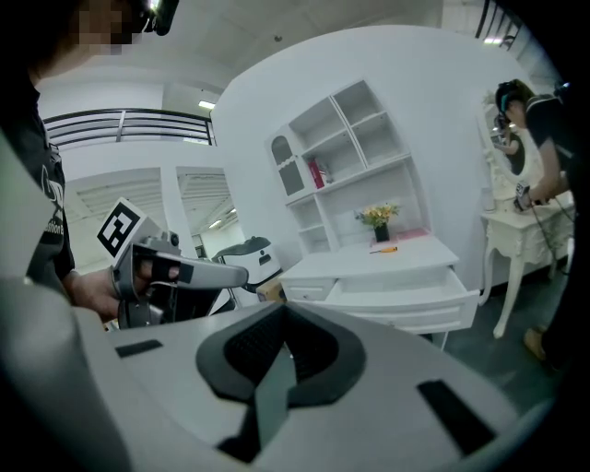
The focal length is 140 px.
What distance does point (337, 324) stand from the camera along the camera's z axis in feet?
0.234

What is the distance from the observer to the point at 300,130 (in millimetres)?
1126

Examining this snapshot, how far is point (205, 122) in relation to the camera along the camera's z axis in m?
2.076

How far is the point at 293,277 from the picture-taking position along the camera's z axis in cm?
89.0

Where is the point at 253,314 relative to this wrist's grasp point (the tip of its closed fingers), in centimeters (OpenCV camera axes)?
(-1.6, 0.1, -2.1)

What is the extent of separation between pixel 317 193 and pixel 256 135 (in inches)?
46.96

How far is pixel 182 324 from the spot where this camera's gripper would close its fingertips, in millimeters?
70

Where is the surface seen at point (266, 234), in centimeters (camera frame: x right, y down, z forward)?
(-27.0, -0.9, 180.1)

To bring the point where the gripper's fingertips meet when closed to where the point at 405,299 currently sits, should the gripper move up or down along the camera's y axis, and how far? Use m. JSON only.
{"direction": "down", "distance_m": 0.226}

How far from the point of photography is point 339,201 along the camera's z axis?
117.9cm

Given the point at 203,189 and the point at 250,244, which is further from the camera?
the point at 203,189

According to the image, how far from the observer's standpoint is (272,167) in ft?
3.936

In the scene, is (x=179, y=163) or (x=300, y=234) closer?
(x=300, y=234)

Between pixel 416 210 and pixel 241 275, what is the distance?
1.253m

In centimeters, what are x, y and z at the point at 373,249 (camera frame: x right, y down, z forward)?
(58.3, 9.5, 85.1)

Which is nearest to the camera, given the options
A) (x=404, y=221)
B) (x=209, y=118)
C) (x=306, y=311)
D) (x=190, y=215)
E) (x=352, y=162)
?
(x=306, y=311)

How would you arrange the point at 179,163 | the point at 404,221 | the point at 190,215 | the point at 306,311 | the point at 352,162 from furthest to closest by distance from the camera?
the point at 190,215 → the point at 179,163 → the point at 352,162 → the point at 404,221 → the point at 306,311

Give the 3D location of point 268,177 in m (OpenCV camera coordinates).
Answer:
(-0.220, -0.679, 1.556)

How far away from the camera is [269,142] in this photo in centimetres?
114.2

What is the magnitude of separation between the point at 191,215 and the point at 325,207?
4489 mm

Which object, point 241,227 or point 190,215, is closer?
point 241,227

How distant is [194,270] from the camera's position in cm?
14.2

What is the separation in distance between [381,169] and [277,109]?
130.1 centimetres

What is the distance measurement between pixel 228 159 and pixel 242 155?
15.73 inches

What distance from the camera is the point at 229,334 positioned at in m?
0.061

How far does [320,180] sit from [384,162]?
1.609 feet

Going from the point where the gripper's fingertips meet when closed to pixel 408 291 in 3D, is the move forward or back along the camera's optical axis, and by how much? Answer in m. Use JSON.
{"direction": "forward", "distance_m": 0.389}
